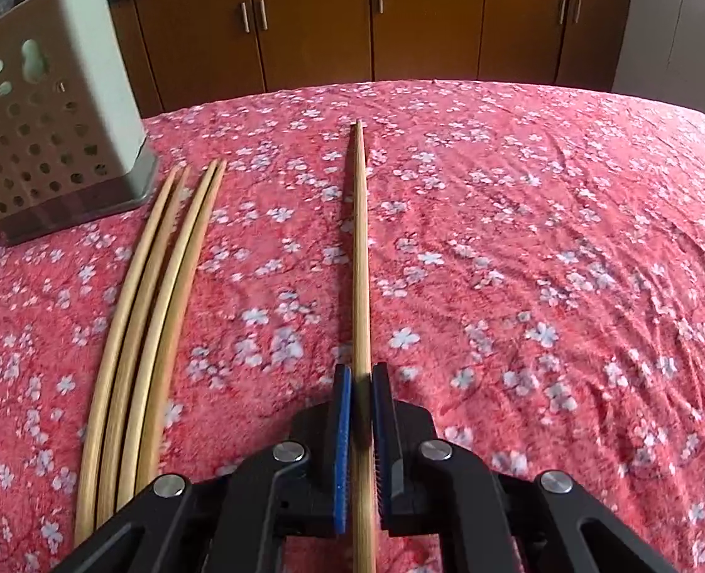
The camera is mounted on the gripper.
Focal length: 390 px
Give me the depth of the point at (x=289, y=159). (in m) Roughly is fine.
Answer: About 0.22 metres
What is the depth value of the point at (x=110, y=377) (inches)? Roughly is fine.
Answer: About 5 inches
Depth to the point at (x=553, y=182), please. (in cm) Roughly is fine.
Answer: About 20 centimetres
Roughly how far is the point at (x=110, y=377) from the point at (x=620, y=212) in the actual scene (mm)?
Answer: About 273 millimetres
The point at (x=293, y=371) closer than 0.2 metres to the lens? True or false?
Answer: True
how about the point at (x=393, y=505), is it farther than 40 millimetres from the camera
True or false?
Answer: True
